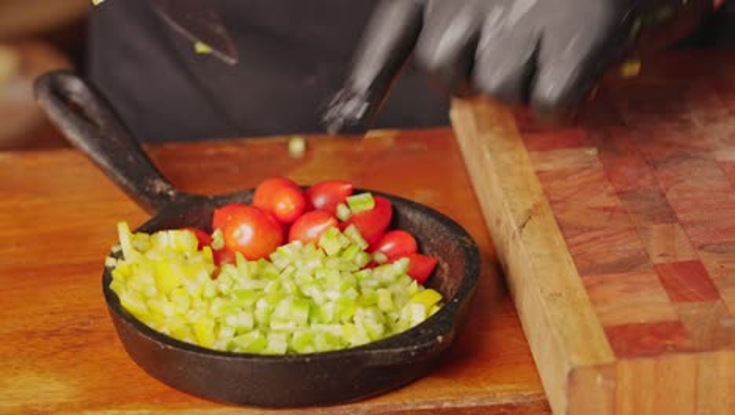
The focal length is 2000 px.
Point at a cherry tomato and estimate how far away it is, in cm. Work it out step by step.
Location: (248, 230)
Endpoints: (215, 213), (278, 246)
Span in pixels = √((278 − 215)² + (246 − 213)²) = 71 px
Actual span ≈ 3.2 cm
Depth = focal length × actual span / span in pixels = 2000 × 3.2 / 71 = 90.1 cm
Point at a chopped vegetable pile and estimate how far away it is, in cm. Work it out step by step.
Location: (280, 272)
Endpoints: (110, 285), (434, 266)
Span in pixels = √((434 − 110)² + (285 − 266)²) = 325 px
Actual span ≈ 14.3 cm
Depth = focal length × actual span / span in pixels = 2000 × 14.3 / 325 = 88.0 cm
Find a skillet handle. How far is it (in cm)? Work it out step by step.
Location: (102, 137)
Endpoints: (44, 74), (165, 205)
Span in pixels = √((165 − 44)² + (205 − 74)²) = 178 px
Actual span ≈ 8.9 cm
Depth = focal length × actual span / span in pixels = 2000 × 8.9 / 178 = 100.0 cm
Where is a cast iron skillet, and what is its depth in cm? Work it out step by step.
Location: (259, 368)
Endpoints: (36, 95), (423, 374)
Span in pixels = √((423 − 36)² + (374 − 95)²) = 477 px
Actual span ≈ 20.0 cm
Depth = focal length × actual span / span in pixels = 2000 × 20.0 / 477 = 83.9 cm
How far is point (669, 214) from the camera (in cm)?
91.3
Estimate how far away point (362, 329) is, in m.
0.837
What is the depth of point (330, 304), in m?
0.854
